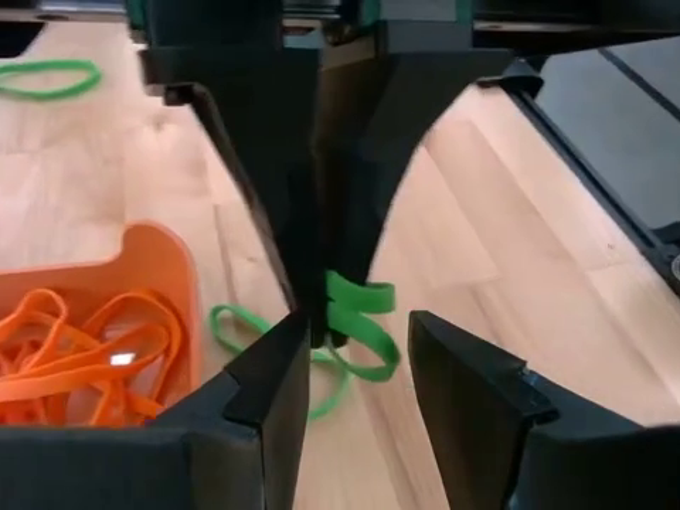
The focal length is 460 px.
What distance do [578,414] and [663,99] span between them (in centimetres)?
248.1

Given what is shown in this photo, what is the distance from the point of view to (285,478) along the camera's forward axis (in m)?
0.076

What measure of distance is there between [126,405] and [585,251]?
0.246 metres

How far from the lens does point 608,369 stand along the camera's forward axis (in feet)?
0.719

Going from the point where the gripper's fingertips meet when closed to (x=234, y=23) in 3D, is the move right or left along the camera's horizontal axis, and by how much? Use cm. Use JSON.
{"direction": "left", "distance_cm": 2.3}

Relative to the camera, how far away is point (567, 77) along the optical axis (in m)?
2.051

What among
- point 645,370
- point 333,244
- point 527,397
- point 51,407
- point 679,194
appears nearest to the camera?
point 527,397

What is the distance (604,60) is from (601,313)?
2.431 m

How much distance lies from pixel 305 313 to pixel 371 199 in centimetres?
3.0

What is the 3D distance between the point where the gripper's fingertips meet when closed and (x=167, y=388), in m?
0.105

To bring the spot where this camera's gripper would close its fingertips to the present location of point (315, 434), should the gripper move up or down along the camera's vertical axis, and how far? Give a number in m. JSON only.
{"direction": "down", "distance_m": 0.052}

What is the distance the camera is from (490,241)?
26.1 cm

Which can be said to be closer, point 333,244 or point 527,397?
point 527,397

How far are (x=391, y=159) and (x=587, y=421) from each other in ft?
0.209

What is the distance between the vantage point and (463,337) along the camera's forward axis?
89mm

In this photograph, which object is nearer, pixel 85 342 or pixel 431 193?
pixel 85 342

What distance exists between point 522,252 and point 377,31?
7.74 inches

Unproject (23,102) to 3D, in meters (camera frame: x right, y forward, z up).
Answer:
(-0.207, 0.288, 0.099)

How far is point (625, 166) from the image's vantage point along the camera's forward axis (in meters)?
1.696

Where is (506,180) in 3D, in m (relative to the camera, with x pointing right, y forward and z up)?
(0.105, 0.295, 0.047)

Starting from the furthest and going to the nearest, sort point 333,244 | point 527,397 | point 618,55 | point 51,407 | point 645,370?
point 618,55 → point 645,370 → point 51,407 → point 333,244 → point 527,397

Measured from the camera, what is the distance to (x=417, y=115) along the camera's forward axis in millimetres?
97

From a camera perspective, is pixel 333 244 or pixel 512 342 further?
pixel 512 342

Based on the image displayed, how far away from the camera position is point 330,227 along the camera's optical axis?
11.0 centimetres

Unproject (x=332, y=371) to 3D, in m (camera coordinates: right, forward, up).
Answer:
(-0.004, 0.200, -0.051)

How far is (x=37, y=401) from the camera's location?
150mm

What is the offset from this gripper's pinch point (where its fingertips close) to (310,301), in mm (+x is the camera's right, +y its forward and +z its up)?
(-12, 2, 9)
